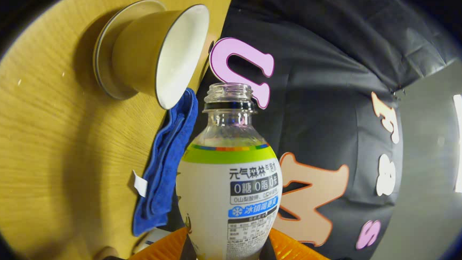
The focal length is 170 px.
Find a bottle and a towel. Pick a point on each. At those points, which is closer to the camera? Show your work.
Bottle: at (229, 194), depth ~ 7.6 cm
Towel: at (164, 168), depth ~ 35.5 cm
Compare the depths: 7.6 < 35.5
Answer: bottle
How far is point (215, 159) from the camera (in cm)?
8.0
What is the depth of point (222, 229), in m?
0.081
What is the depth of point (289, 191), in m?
0.564
